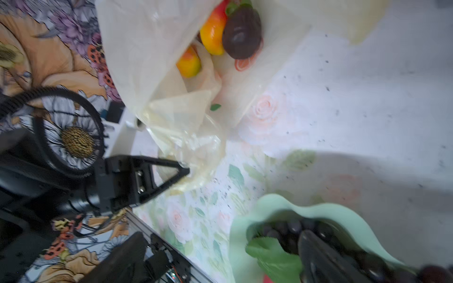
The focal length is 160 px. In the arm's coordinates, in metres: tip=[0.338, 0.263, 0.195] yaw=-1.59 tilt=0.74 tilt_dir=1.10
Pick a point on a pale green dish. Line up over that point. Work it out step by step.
Pale green dish: pixel (271, 205)
Going straight down, the gripper lands at: (298, 168)
Offset right in the image ≈ -0.020 m
Offset up in the image ≈ -0.042 m
Image right, in the arm's axes = (cos(yaw), sin(yaw)) = (cos(-1.59), sin(-1.59)) = (-0.019, -1.000)
Image up, in the arm's axes = (-sin(yaw), cos(yaw)) = (1.000, -0.019)
Move = offset right · image right + offset up · image up = -0.020 · (-0.019, -1.000) + (-0.042) · (1.000, -0.019) = (-0.042, 0.021) m
New position = tip + move = (0.338, 0.263) + (-0.042, 0.021) = (0.296, 0.284) m
Distance to move = √((-0.042)² + 0.021²) = 0.047 m
Lined up already (within 0.02 m)? 0.047 ≥ 0.02, so no
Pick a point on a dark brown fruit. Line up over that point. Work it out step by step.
Dark brown fruit: pixel (241, 37)
Going straight down, the gripper lands at: (298, 168)
Offset right in the image ≈ -0.074 m
Offset up in the image ≈ 0.172 m
Image right, in the arm's axes = (cos(yaw), sin(yaw)) = (cos(-1.59), sin(-1.59)) = (-0.019, -1.000)
Image up, in the arm's axes = (-sin(yaw), cos(yaw)) = (1.000, -0.019)
Move = offset right · image right + offset up · image up = -0.074 · (-0.019, -1.000) + 0.172 · (1.000, -0.019) = (0.173, 0.071) m
New position = tip + move = (0.338, 0.263) + (0.173, 0.071) = (0.511, 0.334) m
Distance to move = √(0.173² + 0.071²) = 0.187 m
Lined up already (within 0.02 m)? 0.187 ≥ 0.02, so no
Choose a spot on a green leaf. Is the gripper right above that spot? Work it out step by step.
Green leaf: pixel (280, 264)
Going straight down, the gripper lands at: (298, 168)
Offset right in the image ≈ 0.002 m
Offset up in the image ≈ -0.104 m
Image right, in the arm's axes = (cos(yaw), sin(yaw)) = (cos(-1.59), sin(-1.59)) = (-0.019, -1.000)
Image up, in the arm's axes = (-sin(yaw), cos(yaw)) = (1.000, -0.019)
Move = offset right · image right + offset up · image up = 0.002 · (-0.019, -1.000) + (-0.104) · (1.000, -0.019) = (-0.104, 0.000) m
New position = tip + move = (0.338, 0.263) + (-0.104, 0.000) = (0.234, 0.263) m
Distance to move = √((-0.104)² + 0.000²) = 0.104 m
Lined up (within 0.02 m)? 0.104 ≥ 0.02, so no
